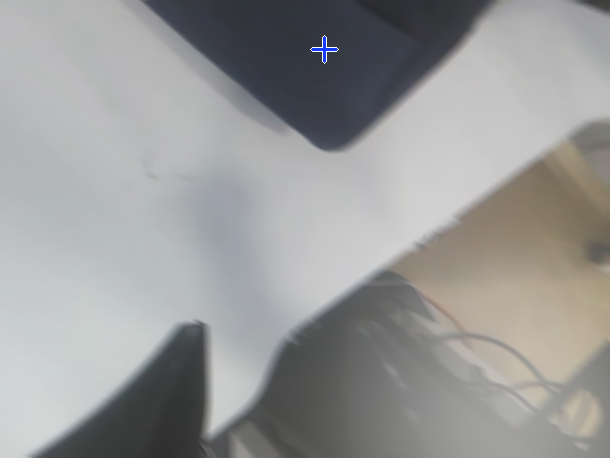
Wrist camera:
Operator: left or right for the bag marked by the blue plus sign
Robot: right
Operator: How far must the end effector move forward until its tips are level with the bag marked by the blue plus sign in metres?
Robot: 0.169
